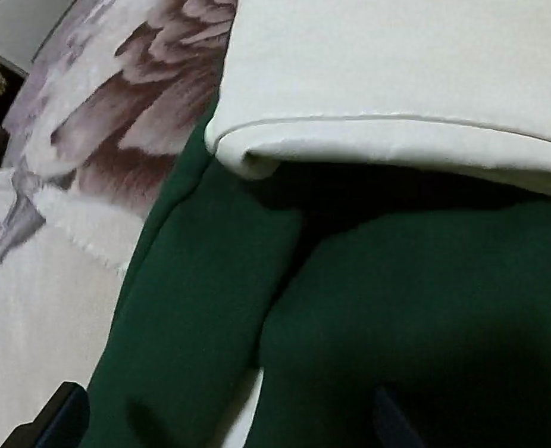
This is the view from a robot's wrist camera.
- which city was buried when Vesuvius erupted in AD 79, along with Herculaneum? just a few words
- Pompeii
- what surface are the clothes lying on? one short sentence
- They're on a soft, fuzzy blanket with a floral-looking pattern.
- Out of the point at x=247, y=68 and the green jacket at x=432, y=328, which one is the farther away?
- The point at x=247, y=68
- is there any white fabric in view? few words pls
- Yes, at the top.
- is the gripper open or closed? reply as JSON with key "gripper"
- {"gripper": "open"}
